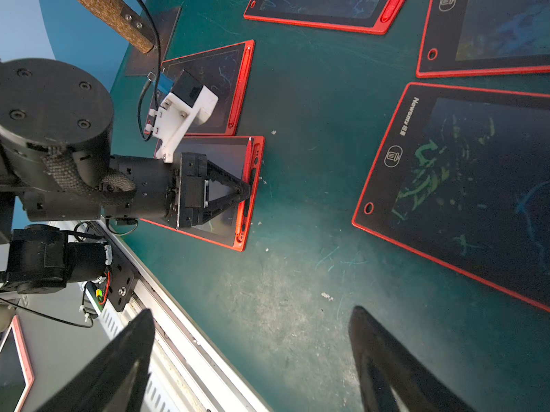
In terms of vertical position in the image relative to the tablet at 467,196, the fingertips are further down.
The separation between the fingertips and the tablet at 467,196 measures 21.4cm.
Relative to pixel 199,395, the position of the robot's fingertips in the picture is higher.
